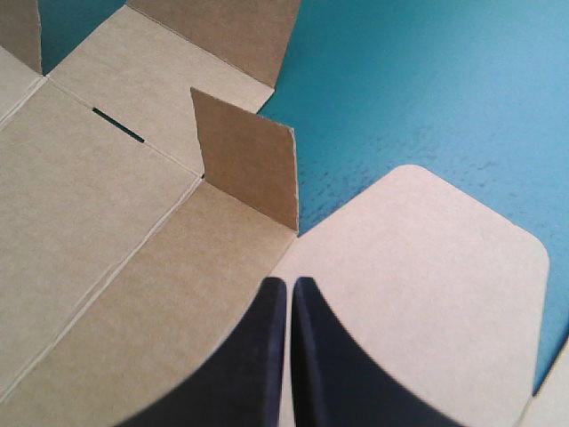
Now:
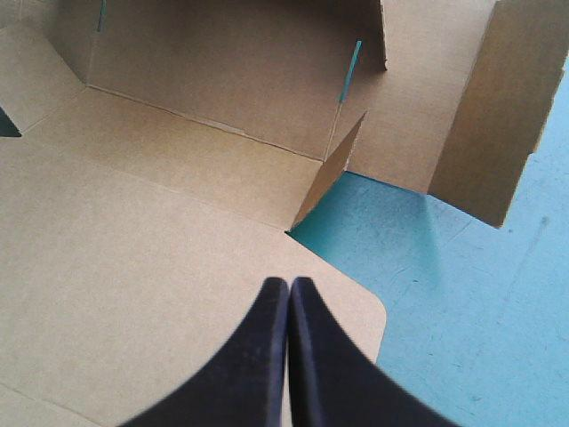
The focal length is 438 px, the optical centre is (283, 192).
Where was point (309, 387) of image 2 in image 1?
on the gripper
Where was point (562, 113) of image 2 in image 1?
out of view
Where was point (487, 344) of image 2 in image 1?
out of view
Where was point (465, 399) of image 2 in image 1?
out of view
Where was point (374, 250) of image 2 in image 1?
out of view
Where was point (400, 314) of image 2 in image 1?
out of view
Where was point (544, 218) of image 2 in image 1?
out of view
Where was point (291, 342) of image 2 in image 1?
on the gripper
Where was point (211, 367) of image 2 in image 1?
on the gripper
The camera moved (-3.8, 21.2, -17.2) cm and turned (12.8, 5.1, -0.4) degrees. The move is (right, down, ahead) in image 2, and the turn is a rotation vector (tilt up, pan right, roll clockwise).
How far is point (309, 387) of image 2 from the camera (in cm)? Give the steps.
In image 1: it moves with the camera, so can't triangulate
Estimated depth ≈ 7.0 cm
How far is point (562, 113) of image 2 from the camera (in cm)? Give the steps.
In image 1: out of view, so can't triangulate
Estimated depth ≈ 49.8 cm
